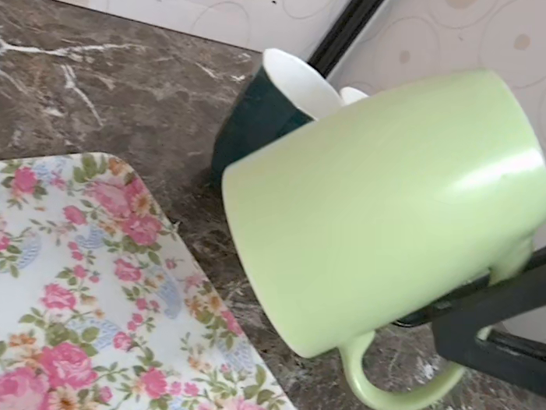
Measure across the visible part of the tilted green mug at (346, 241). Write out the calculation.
Actual size ≈ 11.0 cm
Endpoints: (288, 345), (441, 75)
Apparent size = sqrt((441 - 288)^2 + (345 - 75)^2) = 310 px
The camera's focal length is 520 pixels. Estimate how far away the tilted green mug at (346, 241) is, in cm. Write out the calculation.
Depth = focal length * actual size / apparent size = 520 * 11.0 / 310 = 18.5 cm
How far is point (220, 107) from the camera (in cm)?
55.8
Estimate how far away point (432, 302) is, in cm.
20.9
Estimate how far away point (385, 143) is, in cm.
18.4
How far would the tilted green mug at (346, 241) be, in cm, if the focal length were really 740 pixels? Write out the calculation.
Depth = focal length * actual size / apparent size = 740 * 11.0 / 310 = 26.3 cm
